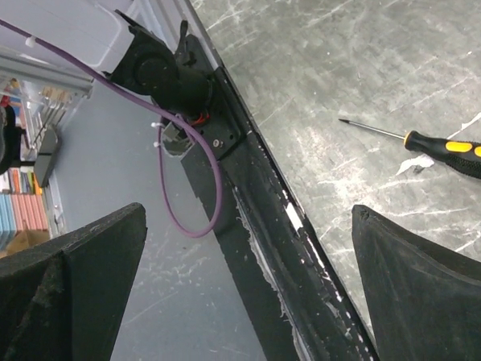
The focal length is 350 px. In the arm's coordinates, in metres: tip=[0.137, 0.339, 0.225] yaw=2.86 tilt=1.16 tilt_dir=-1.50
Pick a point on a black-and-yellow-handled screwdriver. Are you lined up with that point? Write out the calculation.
Black-and-yellow-handled screwdriver: pixel (478, 159)
Going straight down, the gripper lands at: (406, 217)
Gap right in the image ~ 0.063 m
Gap up in the image ~ 0.040 m
Image right, in the arm's axes = (cos(yaw), sin(yaw)) = (cos(2.86), sin(2.86)) = (-0.961, 0.278)
Image up, in the arm's axes = (-sin(yaw), cos(yaw)) = (-0.278, -0.961)
Move = gap right * image right + gap up * image up = 0.063 * (-0.961, 0.278) + 0.040 * (-0.278, -0.961) = (-0.072, -0.021) m
Target = tip + move = (0.137, 0.339) + (-0.072, -0.021) = (0.065, 0.318) m
Distance to move = sqrt((-0.072)**2 + (-0.021)**2) = 0.075 m
Lined up (within 0.02 m)? 0.075 >= 0.02, so no
